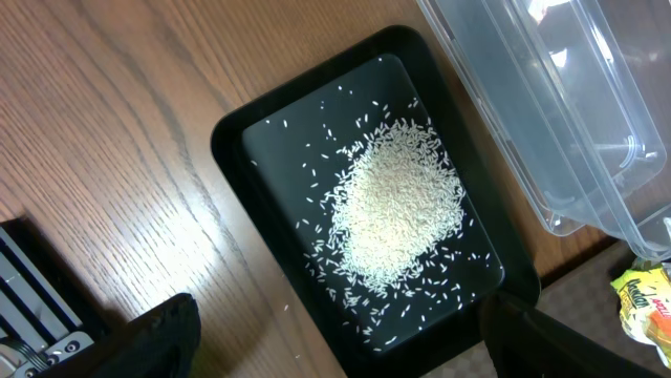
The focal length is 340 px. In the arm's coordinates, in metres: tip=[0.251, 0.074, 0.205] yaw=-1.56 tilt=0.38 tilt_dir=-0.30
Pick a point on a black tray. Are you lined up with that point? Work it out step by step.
Black tray: pixel (385, 69)
Going straight down, the gripper lands at: (307, 203)
Error right in the image ~ 0.068 m
Error up in the image ~ 0.118 m
Image right, in the arm's axes = (cos(yaw), sin(yaw)) = (cos(-1.56), sin(-1.56)) = (0.011, -1.000)
Image up, in the arm's axes = (-sin(yaw), cos(yaw)) = (1.000, 0.011)
Move = error right * image right + error up * image up = 0.068 * (0.011, -1.000) + 0.118 * (1.000, 0.011) = (0.119, -0.067) m
Goal = tip + move = (0.251, 0.074) + (0.119, -0.067) = (0.370, 0.007) m
Distance to move = sqrt(0.119**2 + (-0.067)**2) = 0.137 m
Lined up (within 0.02 m)? 0.137 >= 0.02, so no
